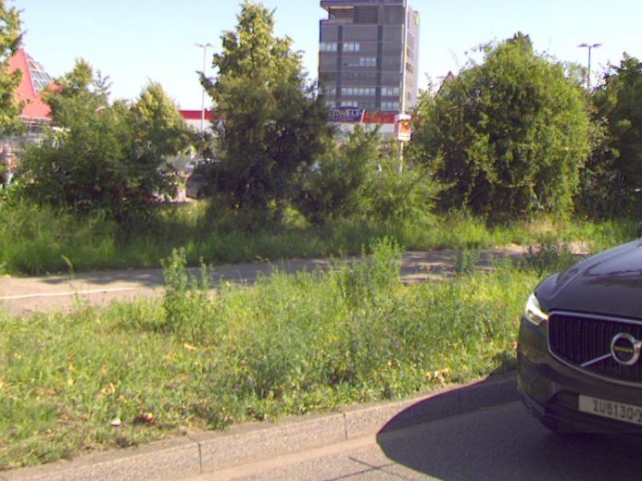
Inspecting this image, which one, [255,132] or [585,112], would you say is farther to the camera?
[585,112]

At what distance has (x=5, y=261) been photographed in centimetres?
1219

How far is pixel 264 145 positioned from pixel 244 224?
184cm

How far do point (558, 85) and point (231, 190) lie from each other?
726cm

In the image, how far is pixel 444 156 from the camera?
1857 centimetres

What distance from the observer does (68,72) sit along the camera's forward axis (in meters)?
40.1

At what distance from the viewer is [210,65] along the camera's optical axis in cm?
2631

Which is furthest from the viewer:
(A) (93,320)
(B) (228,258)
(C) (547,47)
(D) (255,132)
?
(C) (547,47)

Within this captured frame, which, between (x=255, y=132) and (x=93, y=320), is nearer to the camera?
(x=93, y=320)

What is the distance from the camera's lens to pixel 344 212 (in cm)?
1823

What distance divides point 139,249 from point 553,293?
9908 millimetres

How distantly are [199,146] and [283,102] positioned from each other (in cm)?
171

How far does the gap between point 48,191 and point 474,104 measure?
33.6ft

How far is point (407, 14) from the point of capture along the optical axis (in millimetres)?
45716

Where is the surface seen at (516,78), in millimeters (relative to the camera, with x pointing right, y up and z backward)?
(4209, 3396, -19783)

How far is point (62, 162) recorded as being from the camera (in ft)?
46.4

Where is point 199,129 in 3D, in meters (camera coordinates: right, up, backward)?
(-2.21, 1.96, -16.56)

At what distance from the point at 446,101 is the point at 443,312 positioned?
47.8 feet

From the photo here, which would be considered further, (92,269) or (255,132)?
(255,132)

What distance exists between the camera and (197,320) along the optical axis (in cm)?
741

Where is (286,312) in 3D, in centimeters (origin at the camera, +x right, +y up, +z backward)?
(-26, -51, -695)

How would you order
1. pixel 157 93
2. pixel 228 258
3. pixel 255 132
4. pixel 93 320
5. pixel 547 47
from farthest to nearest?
pixel 157 93
pixel 547 47
pixel 255 132
pixel 228 258
pixel 93 320

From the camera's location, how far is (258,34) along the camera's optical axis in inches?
984
